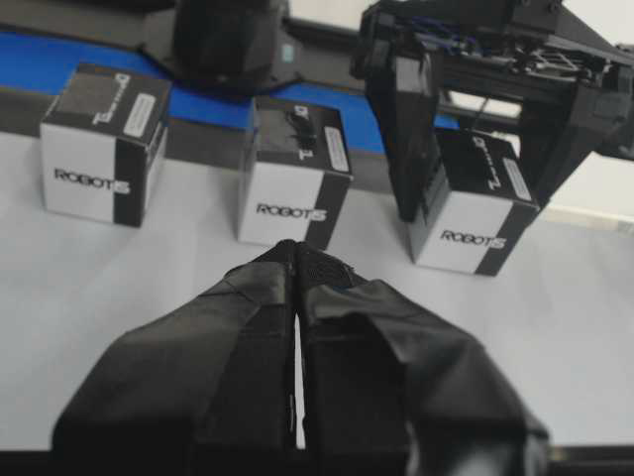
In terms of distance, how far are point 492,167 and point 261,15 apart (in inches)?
17.71

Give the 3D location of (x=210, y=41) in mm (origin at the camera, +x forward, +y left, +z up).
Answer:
(702, 106, 215)

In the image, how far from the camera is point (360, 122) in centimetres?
74.0

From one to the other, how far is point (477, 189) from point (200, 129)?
0.322 meters

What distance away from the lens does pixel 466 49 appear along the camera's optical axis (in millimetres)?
301

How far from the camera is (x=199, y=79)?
2.281ft

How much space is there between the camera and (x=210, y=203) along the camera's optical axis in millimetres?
346

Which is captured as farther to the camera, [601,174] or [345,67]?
[601,174]

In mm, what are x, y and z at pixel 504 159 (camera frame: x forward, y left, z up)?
(344, -109, 41)

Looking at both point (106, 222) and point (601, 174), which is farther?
point (601, 174)

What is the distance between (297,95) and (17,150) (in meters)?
0.452

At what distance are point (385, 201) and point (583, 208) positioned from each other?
5.869 ft

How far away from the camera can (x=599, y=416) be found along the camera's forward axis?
29.4 cm

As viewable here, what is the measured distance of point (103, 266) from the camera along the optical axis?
0.971 ft

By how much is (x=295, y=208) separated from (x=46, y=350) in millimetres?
131

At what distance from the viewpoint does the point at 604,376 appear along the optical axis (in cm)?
31.4

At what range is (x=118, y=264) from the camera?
0.299 meters

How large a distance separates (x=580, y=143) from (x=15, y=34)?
2.076 feet

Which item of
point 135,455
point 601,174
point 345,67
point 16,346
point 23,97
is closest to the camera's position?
point 135,455

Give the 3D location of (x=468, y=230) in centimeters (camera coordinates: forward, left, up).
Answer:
(32.8, -8.5, 0.2)

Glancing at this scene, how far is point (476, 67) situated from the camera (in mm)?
306

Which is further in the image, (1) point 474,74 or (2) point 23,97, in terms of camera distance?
(2) point 23,97

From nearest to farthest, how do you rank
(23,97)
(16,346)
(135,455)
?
(135,455) → (16,346) → (23,97)
